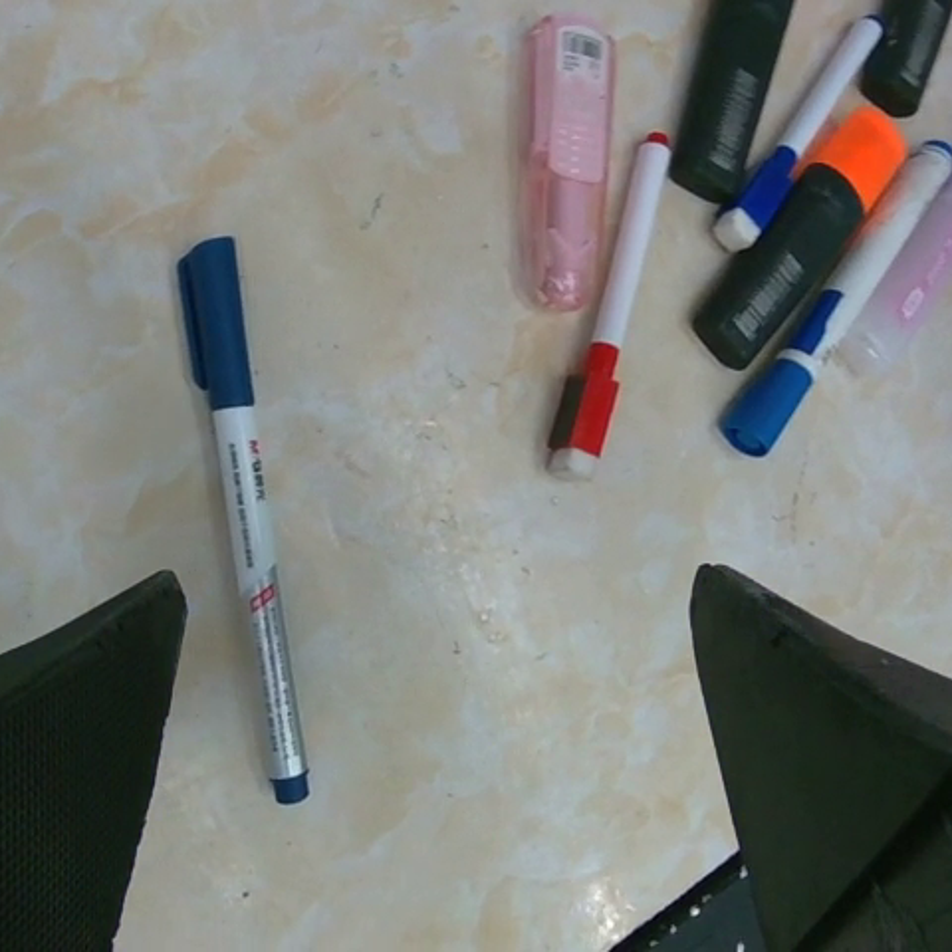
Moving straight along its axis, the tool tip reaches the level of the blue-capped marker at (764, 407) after 112 mm.
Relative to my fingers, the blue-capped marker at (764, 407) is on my right.
